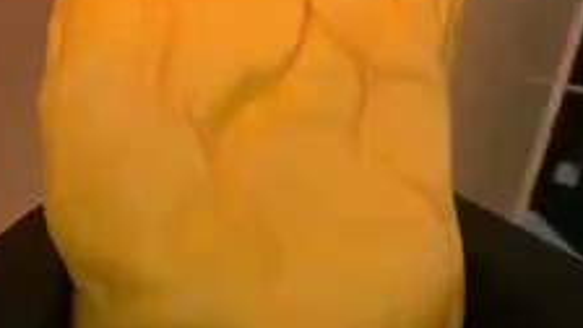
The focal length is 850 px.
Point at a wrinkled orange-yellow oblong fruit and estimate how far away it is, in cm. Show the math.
Position in the image: (243, 97)
Opposite edges: (42, 97), (446, 97)
Apparent span = 446 - 42 = 404 px
True span ≈ 3.8 cm
Distance = focal length * true span / apparent span = 850 * 3.8 / 404 = 8.0 cm
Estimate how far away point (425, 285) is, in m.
0.074
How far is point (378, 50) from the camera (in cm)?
7.8
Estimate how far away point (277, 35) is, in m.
0.076
